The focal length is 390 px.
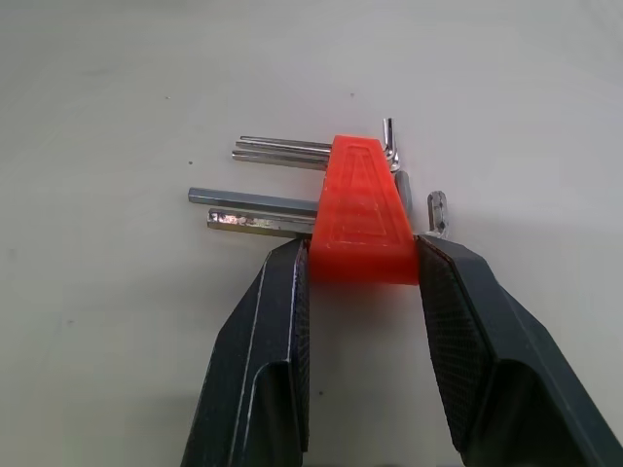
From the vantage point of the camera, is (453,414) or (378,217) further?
(378,217)

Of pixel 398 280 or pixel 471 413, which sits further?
pixel 398 280

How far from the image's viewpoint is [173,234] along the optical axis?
11.0cm

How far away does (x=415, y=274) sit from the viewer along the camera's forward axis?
9.3 centimetres

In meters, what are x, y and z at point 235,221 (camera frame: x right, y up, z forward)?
(-0.021, 0.003, 0.112)

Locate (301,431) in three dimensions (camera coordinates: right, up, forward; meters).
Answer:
(-0.001, -0.035, 0.067)

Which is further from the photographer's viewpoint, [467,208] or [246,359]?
[467,208]

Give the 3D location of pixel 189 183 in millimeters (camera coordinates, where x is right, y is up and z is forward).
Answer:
(-37, 16, 120)

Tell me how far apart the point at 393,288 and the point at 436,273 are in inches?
1.19

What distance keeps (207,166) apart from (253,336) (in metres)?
0.076

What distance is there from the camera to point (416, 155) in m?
0.137

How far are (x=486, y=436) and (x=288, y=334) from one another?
3.7 centimetres

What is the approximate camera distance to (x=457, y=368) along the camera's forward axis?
6.8 cm

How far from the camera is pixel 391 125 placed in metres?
0.141

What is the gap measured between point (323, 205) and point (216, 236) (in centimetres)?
3.3

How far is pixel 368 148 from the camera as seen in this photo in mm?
117

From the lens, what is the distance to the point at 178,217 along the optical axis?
0.113 meters

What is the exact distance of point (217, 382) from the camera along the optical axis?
5.8 centimetres

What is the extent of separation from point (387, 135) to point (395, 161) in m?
0.011

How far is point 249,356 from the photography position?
60mm

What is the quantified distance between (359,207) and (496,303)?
45 mm
